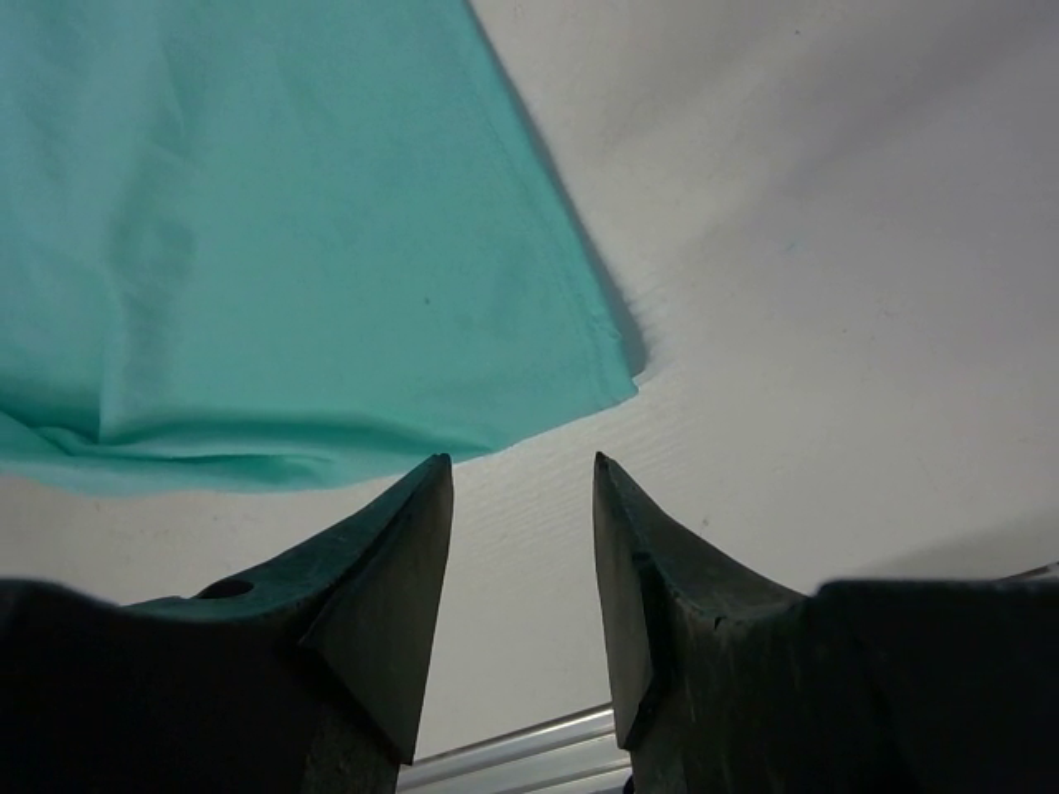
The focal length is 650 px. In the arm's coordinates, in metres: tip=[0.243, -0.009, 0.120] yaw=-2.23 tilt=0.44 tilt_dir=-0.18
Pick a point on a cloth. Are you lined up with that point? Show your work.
Cloth: pixel (295, 263)
Going straight down, the gripper lands at: (596, 304)
Offset right in the picture ~ -0.123 m
Offset up in the picture ~ 0.010 m
Picture right, in the arm's axes = (cos(yaw), sin(yaw)) = (cos(-2.23), sin(-2.23)) = (-0.612, -0.790)
Picture up, in the arm's axes = (-sin(yaw), cos(yaw)) = (0.790, -0.612)
Move = offset right * picture right + offset up * picture up = -0.123 * (-0.612, -0.790) + 0.010 * (0.790, -0.612) = (0.083, 0.091) m
Target = tip + move = (0.243, -0.009) + (0.083, 0.091) = (0.326, 0.082) m
Distance to move = sqrt(0.083**2 + 0.091**2) = 0.123 m
Lined up (within 0.02 m)? 0.123 >= 0.02, so no
